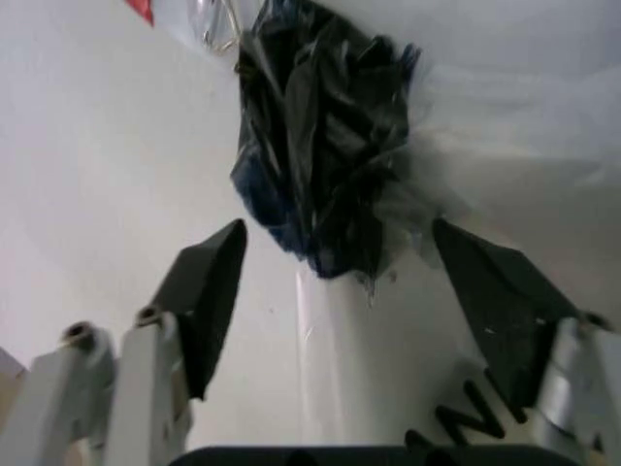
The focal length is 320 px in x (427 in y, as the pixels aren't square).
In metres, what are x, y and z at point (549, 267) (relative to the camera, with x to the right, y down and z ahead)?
(0.089, 0.008, 0.114)

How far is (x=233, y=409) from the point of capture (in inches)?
13.78

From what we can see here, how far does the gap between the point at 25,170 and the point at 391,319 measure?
34.5 cm

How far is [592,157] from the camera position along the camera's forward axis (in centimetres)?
9.4

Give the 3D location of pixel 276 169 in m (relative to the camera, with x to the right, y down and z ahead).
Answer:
(-0.013, -0.021, 0.134)

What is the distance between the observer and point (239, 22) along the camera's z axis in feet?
0.478

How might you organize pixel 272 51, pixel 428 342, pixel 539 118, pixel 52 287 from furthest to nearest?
1. pixel 52 287
2. pixel 428 342
3. pixel 272 51
4. pixel 539 118

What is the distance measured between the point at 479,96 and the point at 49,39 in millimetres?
255

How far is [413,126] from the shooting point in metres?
0.116

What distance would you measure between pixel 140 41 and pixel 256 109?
93mm

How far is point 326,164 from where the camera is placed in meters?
0.121

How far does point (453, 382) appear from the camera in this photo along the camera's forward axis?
17.3 cm

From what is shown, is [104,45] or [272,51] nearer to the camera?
[272,51]

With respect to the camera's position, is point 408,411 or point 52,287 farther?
point 52,287

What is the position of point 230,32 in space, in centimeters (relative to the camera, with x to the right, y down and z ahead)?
(-3.6, -7.3, 15.0)

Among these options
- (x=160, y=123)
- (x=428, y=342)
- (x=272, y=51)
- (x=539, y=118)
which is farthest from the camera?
(x=160, y=123)

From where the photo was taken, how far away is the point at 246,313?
0.254 metres

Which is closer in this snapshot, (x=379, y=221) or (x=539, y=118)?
(x=539, y=118)

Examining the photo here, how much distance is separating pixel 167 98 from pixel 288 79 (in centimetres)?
10.4

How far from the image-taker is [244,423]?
1.173ft

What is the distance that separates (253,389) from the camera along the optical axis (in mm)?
310

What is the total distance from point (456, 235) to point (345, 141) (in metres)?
0.048

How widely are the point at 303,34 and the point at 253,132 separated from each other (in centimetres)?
3.6
